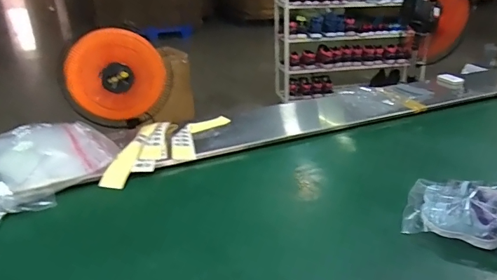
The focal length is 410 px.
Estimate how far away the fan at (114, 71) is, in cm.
133.4
